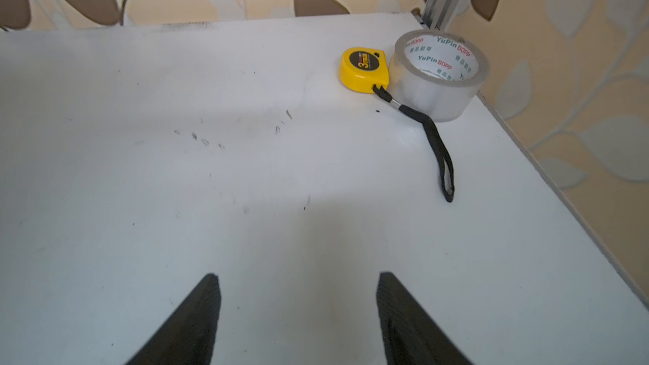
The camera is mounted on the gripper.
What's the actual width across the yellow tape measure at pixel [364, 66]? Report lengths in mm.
roughly 54 mm
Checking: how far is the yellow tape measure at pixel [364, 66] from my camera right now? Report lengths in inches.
About 11.1 in.
